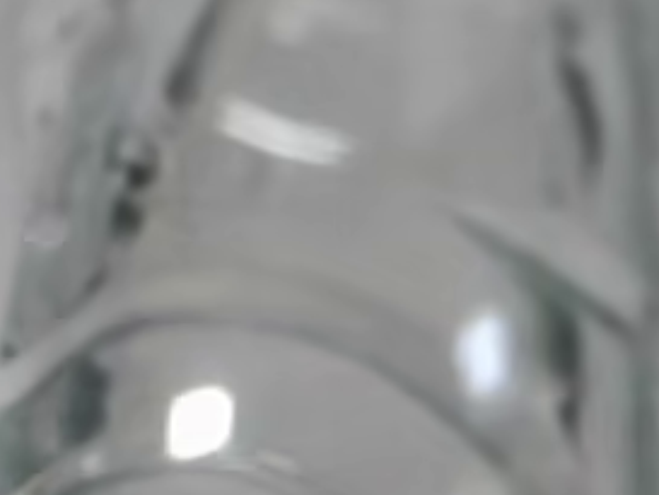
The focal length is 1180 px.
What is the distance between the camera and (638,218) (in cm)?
26.9

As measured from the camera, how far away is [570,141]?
280 mm

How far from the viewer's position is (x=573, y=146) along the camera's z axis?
0.280 metres

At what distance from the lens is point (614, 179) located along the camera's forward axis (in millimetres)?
273

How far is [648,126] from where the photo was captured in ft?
0.870

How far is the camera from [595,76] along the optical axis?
0.896ft

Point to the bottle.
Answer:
(339, 406)
